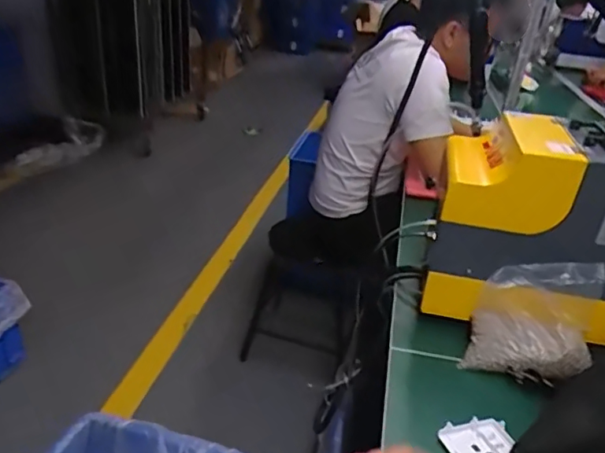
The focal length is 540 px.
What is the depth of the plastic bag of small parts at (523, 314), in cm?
73.9
